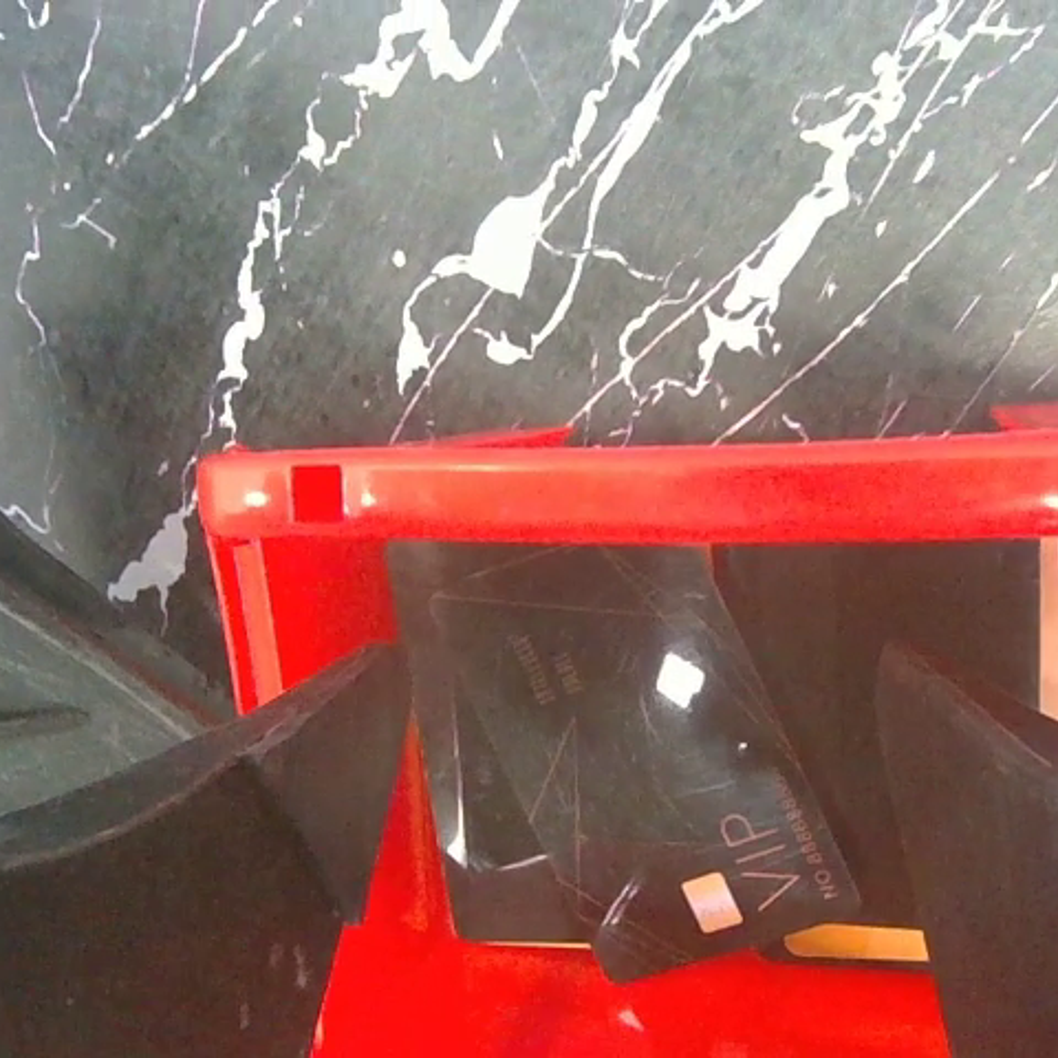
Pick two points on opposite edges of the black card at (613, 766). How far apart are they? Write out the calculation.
Actual size ≈ 5.0 cm
Edges: (524, 806), (765, 698)
Size in pixels = √((765 - 524)² + (806 - 698)²) = 264 px
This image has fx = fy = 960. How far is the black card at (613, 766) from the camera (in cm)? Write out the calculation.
Distance from the camera = focal length × actual size / size in pixels = 960 × 5.0 / 264 = 18.2 cm
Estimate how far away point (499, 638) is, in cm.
17.4
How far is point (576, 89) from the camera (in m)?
0.176
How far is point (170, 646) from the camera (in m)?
0.219
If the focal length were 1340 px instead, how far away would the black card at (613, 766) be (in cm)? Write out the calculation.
Distance from the camera = focal length × actual size / size in pixels = 1340 × 5.0 / 264 = 25.4 cm
